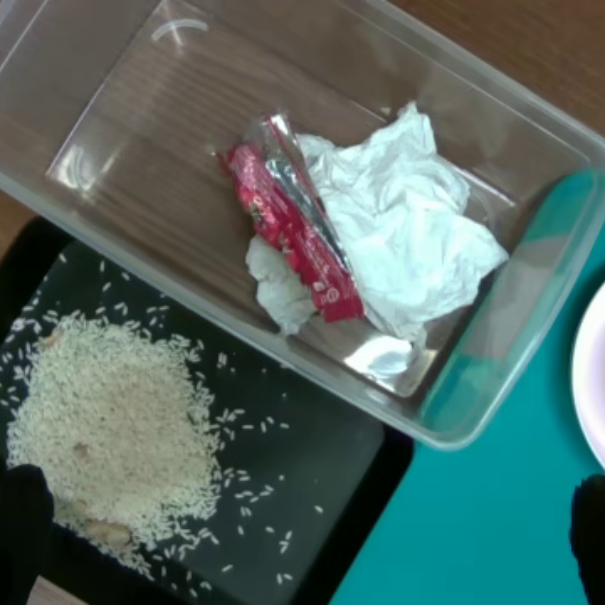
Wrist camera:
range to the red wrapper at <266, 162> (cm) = 32.2
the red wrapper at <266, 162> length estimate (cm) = 12.4
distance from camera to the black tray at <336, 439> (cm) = 36.3
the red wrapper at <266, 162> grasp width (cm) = 4.0
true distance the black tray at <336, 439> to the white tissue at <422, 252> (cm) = 13.5
